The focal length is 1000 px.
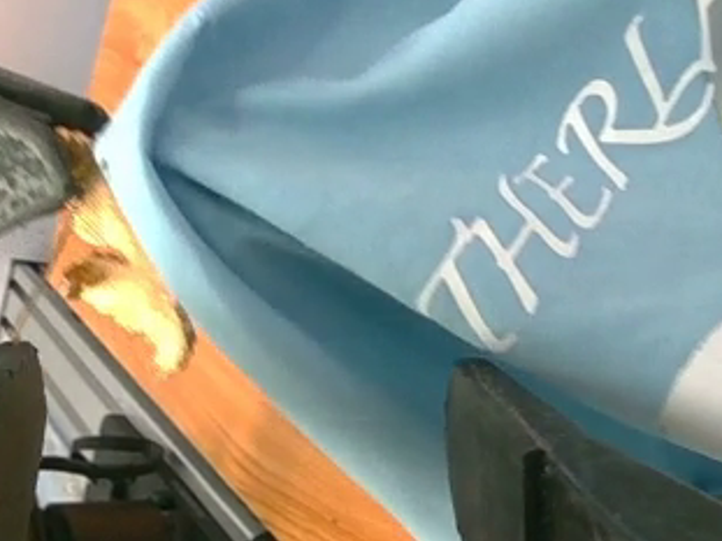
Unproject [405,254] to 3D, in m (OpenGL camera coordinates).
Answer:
(0.006, 0.003, -0.151)

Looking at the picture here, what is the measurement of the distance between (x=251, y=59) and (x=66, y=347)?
1.662 ft

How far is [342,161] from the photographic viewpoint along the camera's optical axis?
0.150 metres

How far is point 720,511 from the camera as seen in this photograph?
3.52 inches

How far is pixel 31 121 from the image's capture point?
0.514 feet

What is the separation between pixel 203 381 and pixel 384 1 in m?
0.348

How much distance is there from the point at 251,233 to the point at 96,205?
0.103 feet

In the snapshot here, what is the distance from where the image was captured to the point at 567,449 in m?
0.103

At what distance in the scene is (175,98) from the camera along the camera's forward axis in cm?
14.0

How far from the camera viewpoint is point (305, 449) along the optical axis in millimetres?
414

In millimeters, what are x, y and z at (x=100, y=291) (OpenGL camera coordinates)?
(-45, -4, -168)

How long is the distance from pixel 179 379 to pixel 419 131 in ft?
1.207

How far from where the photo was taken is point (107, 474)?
0.490 m

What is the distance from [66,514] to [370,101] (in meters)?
0.342

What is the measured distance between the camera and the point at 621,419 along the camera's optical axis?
0.549ft

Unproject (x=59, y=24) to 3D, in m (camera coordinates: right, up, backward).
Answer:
(-0.206, 0.168, -0.661)

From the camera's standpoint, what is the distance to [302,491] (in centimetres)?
41.3
